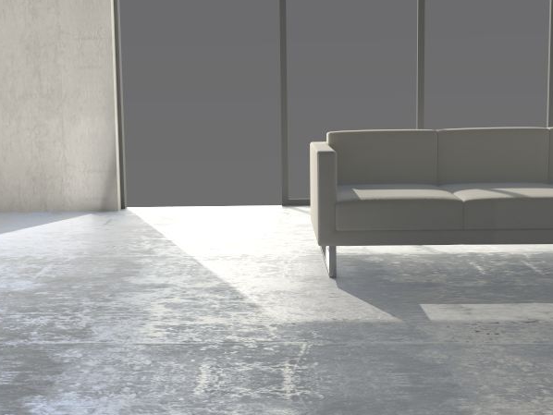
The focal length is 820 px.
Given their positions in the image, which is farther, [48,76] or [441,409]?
[48,76]

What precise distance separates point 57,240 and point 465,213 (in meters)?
2.46

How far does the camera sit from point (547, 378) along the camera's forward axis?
2.51 m

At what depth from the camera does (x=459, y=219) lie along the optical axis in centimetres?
381

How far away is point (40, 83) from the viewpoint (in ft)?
19.9

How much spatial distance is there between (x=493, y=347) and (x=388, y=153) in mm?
1728

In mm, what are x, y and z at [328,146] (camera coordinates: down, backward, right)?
(-307, -4149, 260)

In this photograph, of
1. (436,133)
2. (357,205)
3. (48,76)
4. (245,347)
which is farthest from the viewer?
(48,76)

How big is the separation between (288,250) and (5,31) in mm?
2999

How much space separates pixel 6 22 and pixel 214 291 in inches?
136

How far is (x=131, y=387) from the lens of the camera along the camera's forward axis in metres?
2.41

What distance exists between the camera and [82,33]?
6.03 metres

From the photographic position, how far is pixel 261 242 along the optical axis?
15.7 feet

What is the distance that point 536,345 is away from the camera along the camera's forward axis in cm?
283

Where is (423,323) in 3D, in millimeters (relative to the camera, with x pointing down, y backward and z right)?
(430, -3090, 541)

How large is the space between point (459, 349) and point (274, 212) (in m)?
3.36

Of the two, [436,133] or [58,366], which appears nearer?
[58,366]

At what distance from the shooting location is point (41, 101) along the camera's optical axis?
609cm

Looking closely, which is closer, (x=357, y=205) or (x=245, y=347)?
(x=245, y=347)

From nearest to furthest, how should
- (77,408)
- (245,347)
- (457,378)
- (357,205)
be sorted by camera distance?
(77,408) → (457,378) → (245,347) → (357,205)

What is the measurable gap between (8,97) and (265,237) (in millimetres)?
2474

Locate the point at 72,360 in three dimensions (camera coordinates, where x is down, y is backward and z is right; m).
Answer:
(0.50, -2.67, -0.67)

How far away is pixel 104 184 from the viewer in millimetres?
6180
